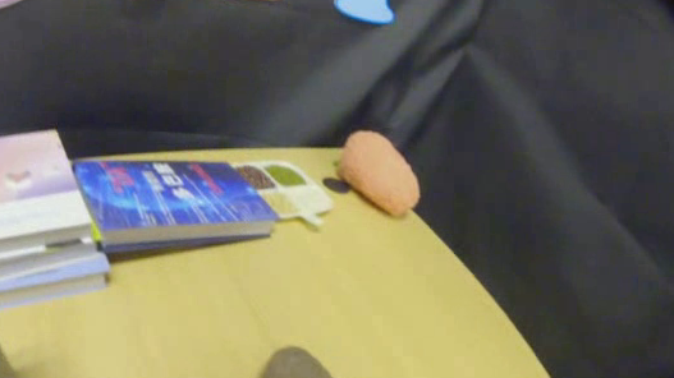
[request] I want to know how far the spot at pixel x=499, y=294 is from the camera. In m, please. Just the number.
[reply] 1.14
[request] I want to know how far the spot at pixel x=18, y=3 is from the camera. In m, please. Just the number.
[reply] 0.52
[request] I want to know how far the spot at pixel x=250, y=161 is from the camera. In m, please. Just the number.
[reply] 0.84
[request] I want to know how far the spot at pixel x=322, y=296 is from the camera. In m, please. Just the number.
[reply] 0.53
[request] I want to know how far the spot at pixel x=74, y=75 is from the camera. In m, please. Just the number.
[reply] 0.66
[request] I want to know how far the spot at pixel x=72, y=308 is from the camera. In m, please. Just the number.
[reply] 0.36
